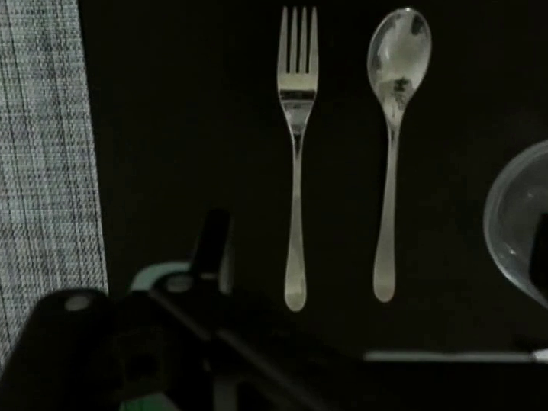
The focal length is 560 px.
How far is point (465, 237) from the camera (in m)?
0.339
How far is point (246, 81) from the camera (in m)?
0.310
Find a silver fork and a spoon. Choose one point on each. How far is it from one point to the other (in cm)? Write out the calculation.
Silver fork: at (297, 69), depth ≈ 30.6 cm
Spoon: at (398, 53), depth ≈ 29.5 cm
Offset in the image plane ≈ 5.3 cm
Depth offset = 30.6 - 29.5 = 1.1 cm
Distance = √(offset in the image plane² + depth offset²) = √(5.3² + 1.1²) = 5.4 cm
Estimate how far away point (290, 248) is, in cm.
34.0
